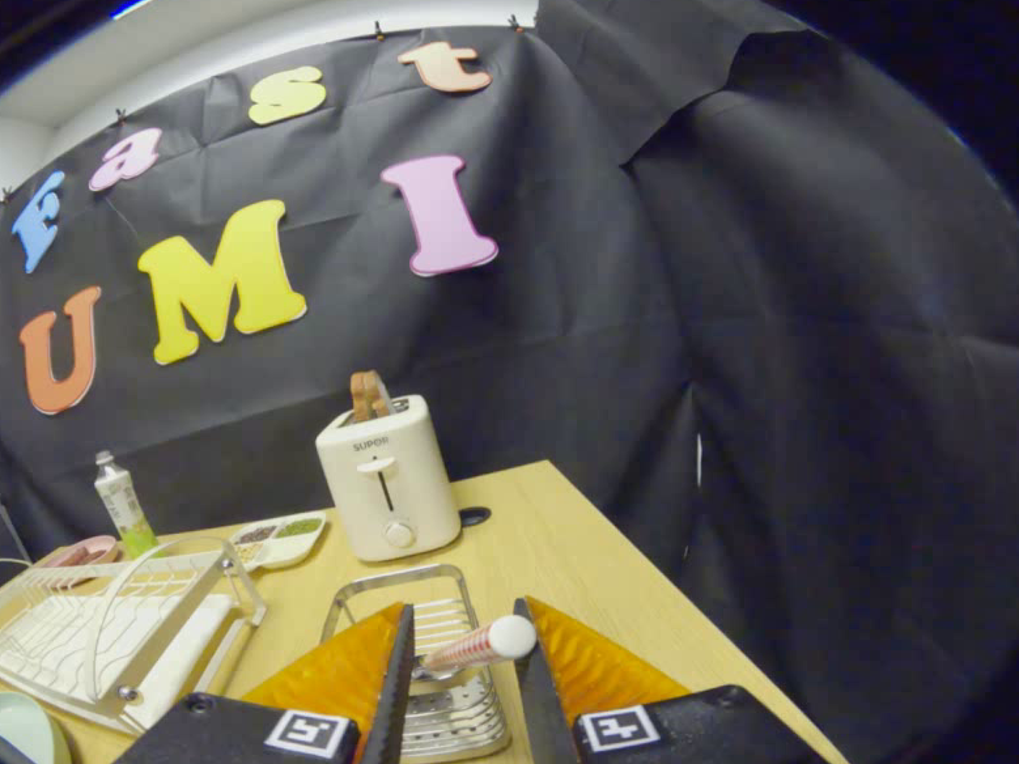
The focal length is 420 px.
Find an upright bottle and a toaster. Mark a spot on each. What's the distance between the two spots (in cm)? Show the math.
Upright bottle: pixel (123, 505), depth ≈ 46.0 cm
Toaster: pixel (389, 479), depth ≈ 41.1 cm
Offset across the image ≈ 43.1 cm
Depth offset = 46.0 − 41.1 = 4.9 cm
Straight-line distance = √(offset across the image² + depth offset²) = √(43.1² + 4.9²) = 43.4 cm
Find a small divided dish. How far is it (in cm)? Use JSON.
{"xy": [280, 538], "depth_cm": 54.3}
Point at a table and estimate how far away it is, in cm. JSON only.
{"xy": [557, 537], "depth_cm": 40.6}
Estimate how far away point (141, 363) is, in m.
0.669
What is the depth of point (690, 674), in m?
0.171
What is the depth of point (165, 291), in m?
0.648
